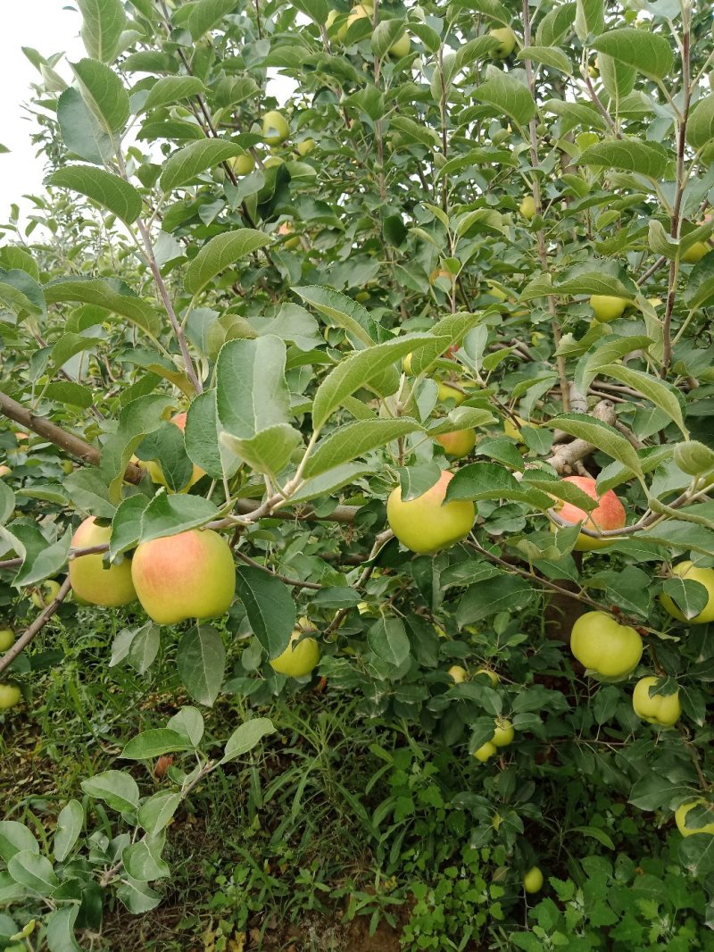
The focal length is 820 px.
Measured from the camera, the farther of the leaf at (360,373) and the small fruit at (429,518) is the small fruit.
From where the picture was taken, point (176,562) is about 59.8 cm away.
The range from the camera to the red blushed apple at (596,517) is 72.8 cm.
